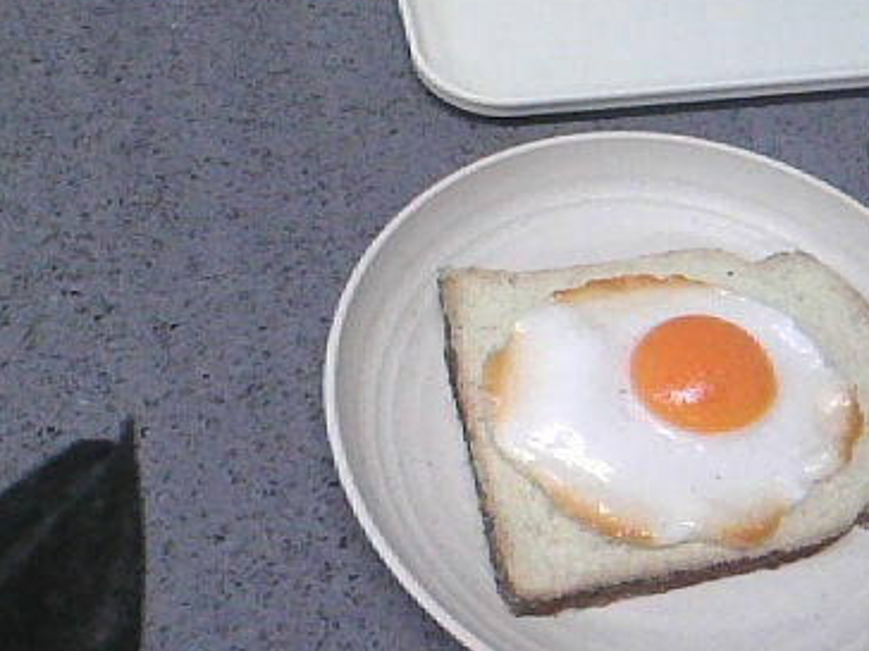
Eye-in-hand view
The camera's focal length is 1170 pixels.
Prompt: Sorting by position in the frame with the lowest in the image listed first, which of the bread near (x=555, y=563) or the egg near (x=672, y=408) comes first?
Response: the bread

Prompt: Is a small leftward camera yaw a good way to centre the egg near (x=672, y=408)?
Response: no

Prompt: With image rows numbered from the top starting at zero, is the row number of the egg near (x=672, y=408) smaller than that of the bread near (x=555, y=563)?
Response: yes

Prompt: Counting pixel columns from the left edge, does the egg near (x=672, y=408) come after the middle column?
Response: yes

